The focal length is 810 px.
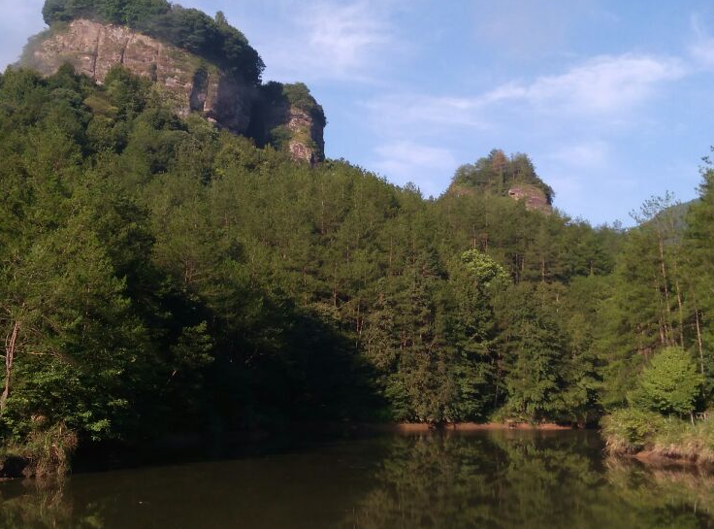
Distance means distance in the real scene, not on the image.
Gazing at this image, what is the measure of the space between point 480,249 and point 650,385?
42.1m

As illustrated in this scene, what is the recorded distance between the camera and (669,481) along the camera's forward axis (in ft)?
99.0

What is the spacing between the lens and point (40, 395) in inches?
1032

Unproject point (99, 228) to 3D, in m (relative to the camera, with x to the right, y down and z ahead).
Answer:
(-10.48, -1.46, 32.59)

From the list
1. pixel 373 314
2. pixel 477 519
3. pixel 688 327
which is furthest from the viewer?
pixel 373 314

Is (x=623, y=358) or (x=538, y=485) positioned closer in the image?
(x=538, y=485)

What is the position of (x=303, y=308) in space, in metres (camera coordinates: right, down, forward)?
(-3.75, 3.03, 56.02)

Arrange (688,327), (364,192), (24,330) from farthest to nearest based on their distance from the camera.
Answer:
(364,192), (688,327), (24,330)

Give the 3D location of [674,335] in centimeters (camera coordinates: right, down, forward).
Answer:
(1623, 362, 4176)

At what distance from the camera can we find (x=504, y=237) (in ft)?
259

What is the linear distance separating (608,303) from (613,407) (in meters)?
5.88

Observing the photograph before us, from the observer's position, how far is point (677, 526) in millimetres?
21299

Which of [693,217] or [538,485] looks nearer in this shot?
[538,485]

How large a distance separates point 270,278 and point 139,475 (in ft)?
75.3

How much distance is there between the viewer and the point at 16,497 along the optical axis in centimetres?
2288

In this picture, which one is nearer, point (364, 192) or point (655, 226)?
point (655, 226)

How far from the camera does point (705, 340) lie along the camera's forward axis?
123ft

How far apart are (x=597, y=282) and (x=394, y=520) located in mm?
52620

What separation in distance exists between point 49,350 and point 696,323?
98.3 ft

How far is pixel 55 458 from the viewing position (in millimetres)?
26976

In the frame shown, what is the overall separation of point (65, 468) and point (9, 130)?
49033mm

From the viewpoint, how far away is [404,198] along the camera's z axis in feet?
253

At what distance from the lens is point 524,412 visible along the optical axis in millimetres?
59181
